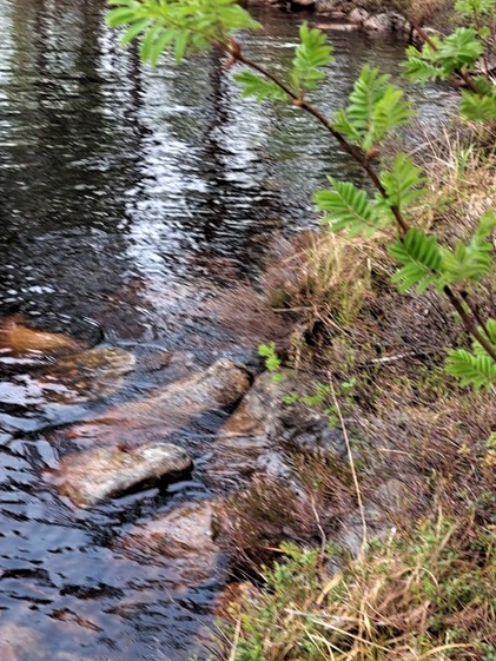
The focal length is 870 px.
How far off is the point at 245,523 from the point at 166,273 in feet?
10.6

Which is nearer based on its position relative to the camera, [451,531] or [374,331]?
[451,531]

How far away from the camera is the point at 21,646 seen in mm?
3558

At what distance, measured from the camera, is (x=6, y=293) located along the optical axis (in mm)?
6383

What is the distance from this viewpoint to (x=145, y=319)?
6243mm

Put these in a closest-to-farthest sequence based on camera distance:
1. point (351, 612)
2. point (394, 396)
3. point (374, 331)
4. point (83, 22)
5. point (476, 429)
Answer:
1. point (351, 612)
2. point (476, 429)
3. point (394, 396)
4. point (374, 331)
5. point (83, 22)

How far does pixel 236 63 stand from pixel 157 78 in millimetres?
13709

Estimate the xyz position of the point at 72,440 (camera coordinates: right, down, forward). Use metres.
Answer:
(-0.97, 0.60, 4.84)

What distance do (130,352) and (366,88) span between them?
450 cm

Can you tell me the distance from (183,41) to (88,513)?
11.2 feet

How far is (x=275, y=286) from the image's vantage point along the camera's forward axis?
20.5 feet

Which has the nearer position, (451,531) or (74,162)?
(451,531)

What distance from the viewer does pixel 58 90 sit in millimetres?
12685

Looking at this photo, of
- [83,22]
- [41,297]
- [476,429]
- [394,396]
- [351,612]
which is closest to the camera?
[351,612]

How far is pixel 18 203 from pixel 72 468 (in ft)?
14.0

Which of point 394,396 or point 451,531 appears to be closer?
point 451,531

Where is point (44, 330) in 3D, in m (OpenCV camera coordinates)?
(-1.40, 0.00, 5.94)

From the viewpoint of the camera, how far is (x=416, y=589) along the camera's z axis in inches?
113

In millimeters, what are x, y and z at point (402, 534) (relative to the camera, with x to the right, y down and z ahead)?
(523, 694, 3242)

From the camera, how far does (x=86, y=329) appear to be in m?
6.04

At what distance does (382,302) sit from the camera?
543cm

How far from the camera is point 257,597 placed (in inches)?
139

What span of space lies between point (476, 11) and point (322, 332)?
322cm
